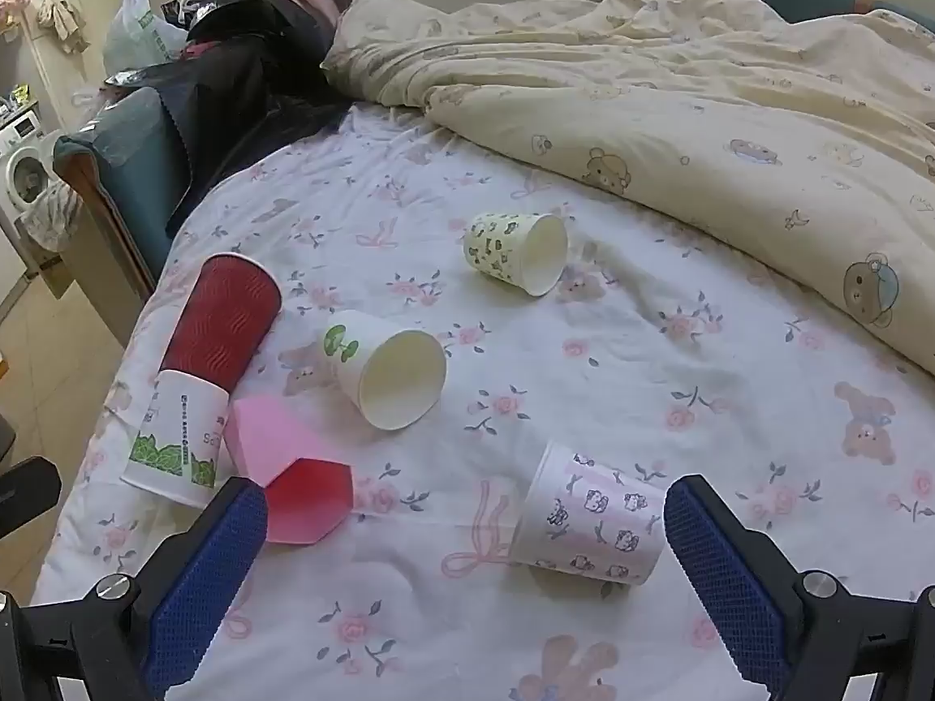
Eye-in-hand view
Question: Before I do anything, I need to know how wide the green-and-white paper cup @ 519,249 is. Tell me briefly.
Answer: It's about 59 millimeters across.

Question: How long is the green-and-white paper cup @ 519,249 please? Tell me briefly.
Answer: My estimate is 89 millimeters.

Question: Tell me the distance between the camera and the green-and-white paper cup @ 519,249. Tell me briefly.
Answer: 390 millimeters from the camera.

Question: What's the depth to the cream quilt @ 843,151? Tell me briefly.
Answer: 394 millimeters.

